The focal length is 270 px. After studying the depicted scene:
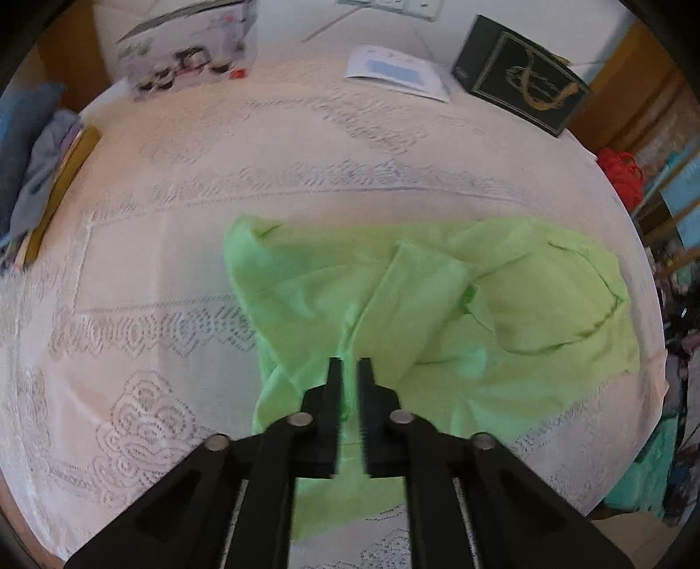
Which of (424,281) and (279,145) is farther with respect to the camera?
(279,145)

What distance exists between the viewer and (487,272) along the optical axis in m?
0.21

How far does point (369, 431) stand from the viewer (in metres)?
0.08

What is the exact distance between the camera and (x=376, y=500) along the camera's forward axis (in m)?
0.14

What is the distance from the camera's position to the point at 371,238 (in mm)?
194

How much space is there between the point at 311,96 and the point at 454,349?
326 mm

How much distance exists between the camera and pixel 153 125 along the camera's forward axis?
223 mm

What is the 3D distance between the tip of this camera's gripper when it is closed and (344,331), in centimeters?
3.4

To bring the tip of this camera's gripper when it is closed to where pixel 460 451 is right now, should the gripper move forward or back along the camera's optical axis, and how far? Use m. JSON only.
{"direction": "back", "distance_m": 0.063}

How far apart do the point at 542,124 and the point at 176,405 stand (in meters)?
0.73

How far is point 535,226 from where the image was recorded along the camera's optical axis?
22.8 cm

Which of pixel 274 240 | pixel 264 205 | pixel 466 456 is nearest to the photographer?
pixel 466 456

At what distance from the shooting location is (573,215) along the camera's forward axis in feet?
0.95

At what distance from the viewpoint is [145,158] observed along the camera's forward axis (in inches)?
8.05

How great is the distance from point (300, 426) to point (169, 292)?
15.7cm

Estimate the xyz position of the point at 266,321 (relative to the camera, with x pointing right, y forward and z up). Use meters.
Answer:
(-0.051, 0.160, -0.015)

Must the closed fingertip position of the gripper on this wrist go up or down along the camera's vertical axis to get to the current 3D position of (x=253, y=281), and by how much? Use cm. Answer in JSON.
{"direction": "up", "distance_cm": 4.4}

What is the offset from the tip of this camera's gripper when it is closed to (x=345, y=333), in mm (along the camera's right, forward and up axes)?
(-2, 31, 13)

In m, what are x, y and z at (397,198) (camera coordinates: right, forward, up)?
(0.043, 0.227, 0.088)

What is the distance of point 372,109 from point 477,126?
168 mm

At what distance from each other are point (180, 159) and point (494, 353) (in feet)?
1.10

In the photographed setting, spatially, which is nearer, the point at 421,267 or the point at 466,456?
the point at 466,456

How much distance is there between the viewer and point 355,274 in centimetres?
17.4

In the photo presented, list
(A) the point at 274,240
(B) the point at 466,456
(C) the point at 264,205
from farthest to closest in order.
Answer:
(C) the point at 264,205 > (A) the point at 274,240 > (B) the point at 466,456

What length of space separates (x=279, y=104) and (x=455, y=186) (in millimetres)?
226

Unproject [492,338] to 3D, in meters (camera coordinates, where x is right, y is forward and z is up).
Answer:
(0.108, 0.181, -0.032)

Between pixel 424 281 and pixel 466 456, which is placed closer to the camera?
pixel 466 456
